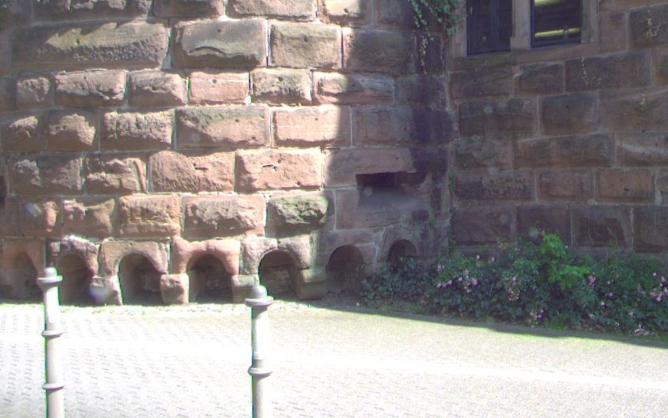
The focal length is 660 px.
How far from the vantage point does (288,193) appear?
712cm

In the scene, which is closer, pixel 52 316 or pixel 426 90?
pixel 52 316

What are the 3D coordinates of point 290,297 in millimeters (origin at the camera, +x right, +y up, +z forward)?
(-454, -936, 7524)

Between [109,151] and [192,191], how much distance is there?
932 mm

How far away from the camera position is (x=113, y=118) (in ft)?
23.3

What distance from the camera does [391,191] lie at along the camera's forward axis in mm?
7972

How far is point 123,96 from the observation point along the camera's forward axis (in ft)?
23.3

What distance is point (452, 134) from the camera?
7.94 m

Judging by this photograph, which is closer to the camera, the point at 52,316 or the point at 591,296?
the point at 591,296

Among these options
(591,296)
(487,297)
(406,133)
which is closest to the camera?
(591,296)

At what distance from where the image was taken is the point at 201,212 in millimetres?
6981

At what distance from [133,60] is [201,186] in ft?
4.61

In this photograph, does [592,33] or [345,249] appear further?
[345,249]

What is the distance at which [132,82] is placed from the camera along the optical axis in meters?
7.07

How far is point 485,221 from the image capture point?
773cm

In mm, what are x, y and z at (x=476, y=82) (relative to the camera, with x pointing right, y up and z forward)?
(1699, 1452, 7714)

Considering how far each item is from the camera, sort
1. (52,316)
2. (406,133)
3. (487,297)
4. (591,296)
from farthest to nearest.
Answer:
(406,133), (52,316), (487,297), (591,296)

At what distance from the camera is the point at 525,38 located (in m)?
7.36

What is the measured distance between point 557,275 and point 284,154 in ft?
9.95

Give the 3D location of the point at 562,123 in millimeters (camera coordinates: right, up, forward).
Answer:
(2511, 901, 6999)

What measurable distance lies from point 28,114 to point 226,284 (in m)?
2.67

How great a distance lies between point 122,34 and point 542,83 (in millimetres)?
4446

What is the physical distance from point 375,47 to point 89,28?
2.94 meters
